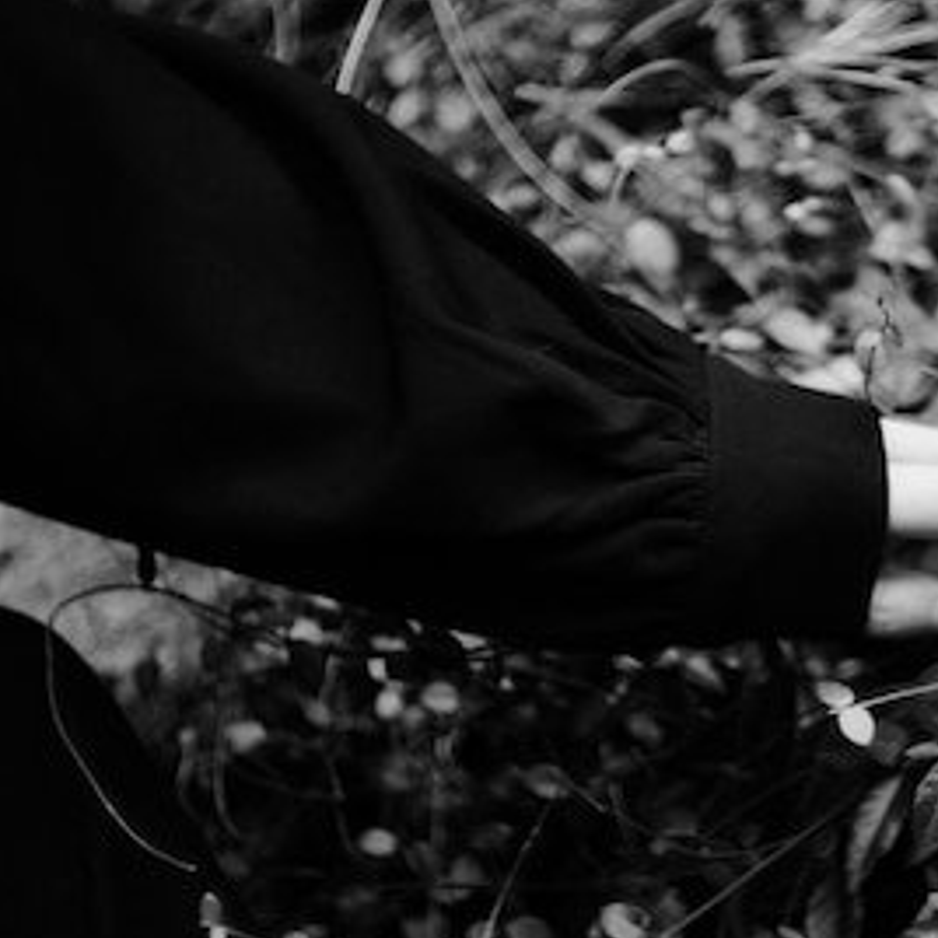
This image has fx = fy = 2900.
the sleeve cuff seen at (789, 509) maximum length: 9.2 centimeters
